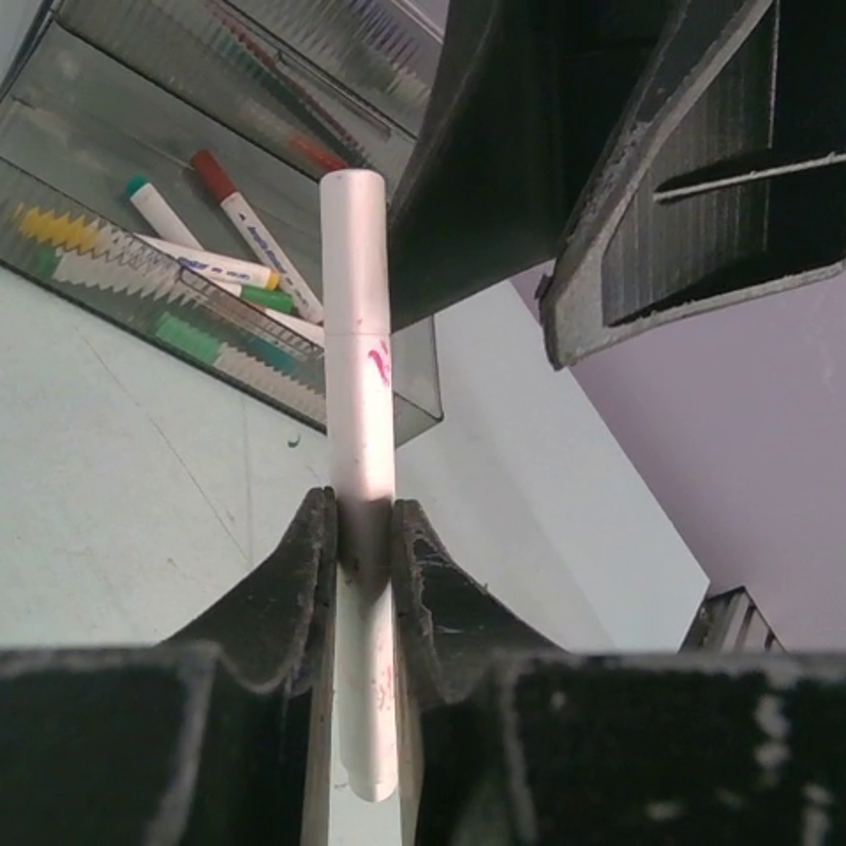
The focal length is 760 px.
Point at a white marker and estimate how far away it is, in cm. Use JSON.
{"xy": [353, 198], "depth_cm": 13.7}
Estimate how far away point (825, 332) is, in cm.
60.8
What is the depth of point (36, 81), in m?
0.347
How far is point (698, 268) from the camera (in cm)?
14.9
